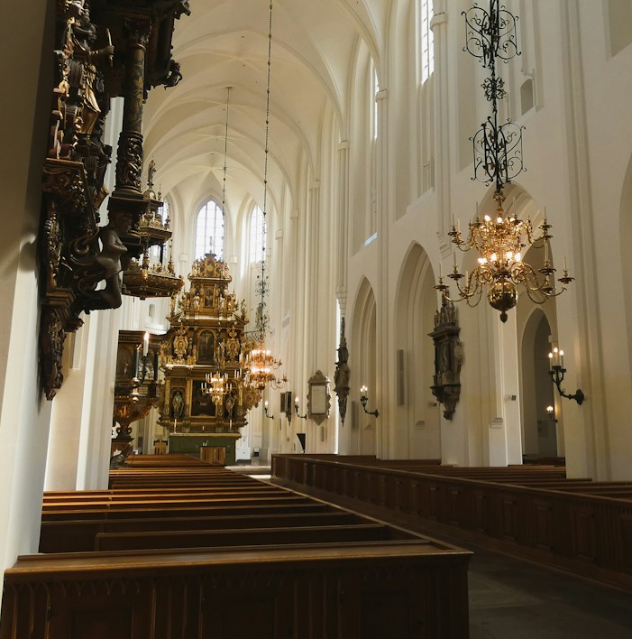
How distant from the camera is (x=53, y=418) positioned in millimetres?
7774

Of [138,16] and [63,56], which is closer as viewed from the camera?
[63,56]

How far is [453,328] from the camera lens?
14100mm

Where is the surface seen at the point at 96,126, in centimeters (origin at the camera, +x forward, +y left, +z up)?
(378, 106, 94)

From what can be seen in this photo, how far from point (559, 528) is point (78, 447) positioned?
4.87 meters

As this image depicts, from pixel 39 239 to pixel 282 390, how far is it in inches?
1096

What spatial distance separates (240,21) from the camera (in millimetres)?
22276

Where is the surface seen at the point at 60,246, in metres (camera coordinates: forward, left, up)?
(3.53, 1.14, 0.33)

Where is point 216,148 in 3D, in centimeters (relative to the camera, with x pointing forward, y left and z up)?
(3249, 415, 718)

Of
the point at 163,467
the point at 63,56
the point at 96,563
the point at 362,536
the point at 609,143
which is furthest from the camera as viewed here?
the point at 163,467

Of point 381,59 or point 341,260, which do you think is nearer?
point 381,59

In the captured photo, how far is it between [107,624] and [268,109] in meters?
23.3

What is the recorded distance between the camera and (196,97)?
26.8 m

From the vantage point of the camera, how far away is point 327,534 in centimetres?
486

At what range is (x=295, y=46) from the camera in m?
22.9

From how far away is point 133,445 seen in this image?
30.7 metres

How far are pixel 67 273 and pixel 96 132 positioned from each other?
2.39 ft

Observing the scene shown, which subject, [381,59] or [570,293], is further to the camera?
[381,59]

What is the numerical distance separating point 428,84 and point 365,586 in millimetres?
14587

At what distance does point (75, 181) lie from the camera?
10.5 ft

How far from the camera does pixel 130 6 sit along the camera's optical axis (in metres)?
4.03

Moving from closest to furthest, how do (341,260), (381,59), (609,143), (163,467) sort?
(609,143) → (163,467) → (381,59) → (341,260)

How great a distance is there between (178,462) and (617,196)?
11.1m
